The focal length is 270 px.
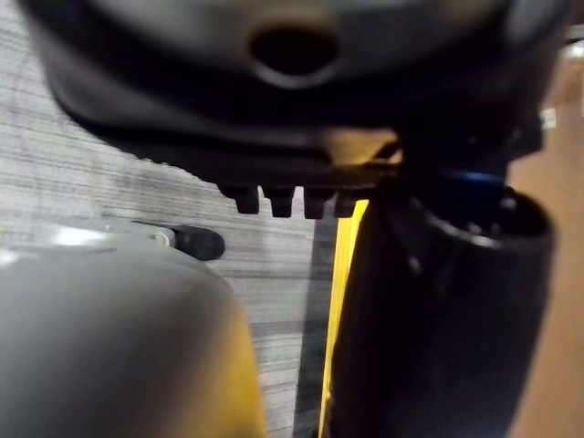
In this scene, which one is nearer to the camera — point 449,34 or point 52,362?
point 449,34

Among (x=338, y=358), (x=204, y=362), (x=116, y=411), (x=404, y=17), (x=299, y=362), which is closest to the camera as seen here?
(x=404, y=17)

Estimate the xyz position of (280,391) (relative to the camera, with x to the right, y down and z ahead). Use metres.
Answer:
(-0.058, 0.389, 0.687)

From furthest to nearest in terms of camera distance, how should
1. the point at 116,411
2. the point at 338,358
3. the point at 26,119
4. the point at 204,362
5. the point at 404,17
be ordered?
the point at 26,119 > the point at 204,362 > the point at 116,411 > the point at 338,358 > the point at 404,17

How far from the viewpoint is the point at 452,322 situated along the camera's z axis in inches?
1.86

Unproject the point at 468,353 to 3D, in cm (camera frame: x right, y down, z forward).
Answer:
(2.8, 2.0, 4.6)

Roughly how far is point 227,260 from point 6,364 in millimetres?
510

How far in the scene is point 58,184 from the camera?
476 millimetres

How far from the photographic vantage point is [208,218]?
1.935 feet

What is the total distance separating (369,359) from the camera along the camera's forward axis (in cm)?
5.8

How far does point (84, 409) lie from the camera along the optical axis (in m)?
0.099

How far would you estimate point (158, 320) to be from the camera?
131 mm

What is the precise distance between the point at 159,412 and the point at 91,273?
0.290 feet

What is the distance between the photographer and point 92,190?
0.497m

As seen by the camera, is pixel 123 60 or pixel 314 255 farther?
pixel 314 255

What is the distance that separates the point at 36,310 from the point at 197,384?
0.256 ft

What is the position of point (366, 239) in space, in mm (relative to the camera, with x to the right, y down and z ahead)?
(14, 1, 60)

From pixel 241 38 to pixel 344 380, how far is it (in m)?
0.070

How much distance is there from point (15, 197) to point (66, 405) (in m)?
0.546

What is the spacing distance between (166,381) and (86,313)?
0.047 meters

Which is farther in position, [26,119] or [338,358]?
[26,119]

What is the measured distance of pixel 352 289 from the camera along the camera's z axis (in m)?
0.065

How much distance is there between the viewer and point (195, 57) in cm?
4.0
